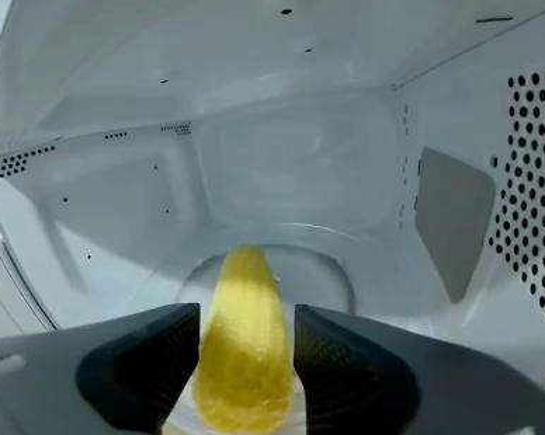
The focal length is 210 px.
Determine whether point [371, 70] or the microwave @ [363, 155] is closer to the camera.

Point [371, 70]

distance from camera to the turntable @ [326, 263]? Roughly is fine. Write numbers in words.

Two hundred thirty-five millimetres

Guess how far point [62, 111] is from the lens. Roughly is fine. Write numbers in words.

One hundred three millimetres

